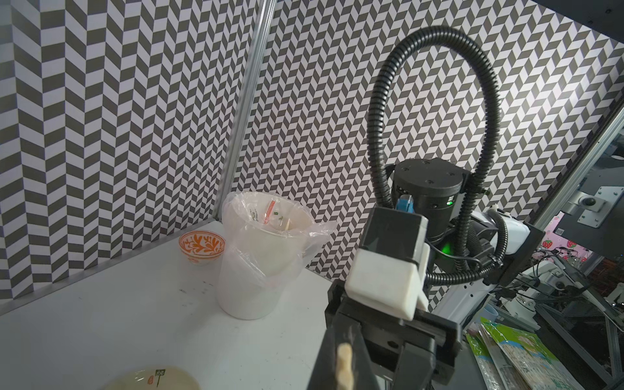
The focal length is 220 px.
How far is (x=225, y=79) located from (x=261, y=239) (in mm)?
455

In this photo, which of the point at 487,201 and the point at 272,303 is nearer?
the point at 272,303

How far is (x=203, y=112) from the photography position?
574 mm

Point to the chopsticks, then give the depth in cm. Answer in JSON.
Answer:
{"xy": [344, 368], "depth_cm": 6.6}

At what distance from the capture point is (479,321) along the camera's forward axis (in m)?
0.773

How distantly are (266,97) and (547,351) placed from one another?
3.885 feet

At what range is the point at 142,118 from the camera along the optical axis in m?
0.440

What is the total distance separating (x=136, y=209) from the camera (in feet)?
1.683

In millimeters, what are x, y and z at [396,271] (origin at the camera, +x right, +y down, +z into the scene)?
(31, 27, 102)

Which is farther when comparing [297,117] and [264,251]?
[297,117]

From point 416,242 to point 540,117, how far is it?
777mm

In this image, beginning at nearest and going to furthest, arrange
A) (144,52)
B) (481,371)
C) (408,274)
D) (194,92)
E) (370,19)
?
1. (408,274)
2. (144,52)
3. (194,92)
4. (370,19)
5. (481,371)

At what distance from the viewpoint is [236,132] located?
717 millimetres

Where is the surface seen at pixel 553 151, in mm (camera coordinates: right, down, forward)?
(632, -158, 618)

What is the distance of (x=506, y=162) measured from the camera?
64.2 cm

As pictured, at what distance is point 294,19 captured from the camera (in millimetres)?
624

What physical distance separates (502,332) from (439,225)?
77.5 centimetres

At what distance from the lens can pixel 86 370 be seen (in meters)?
0.344
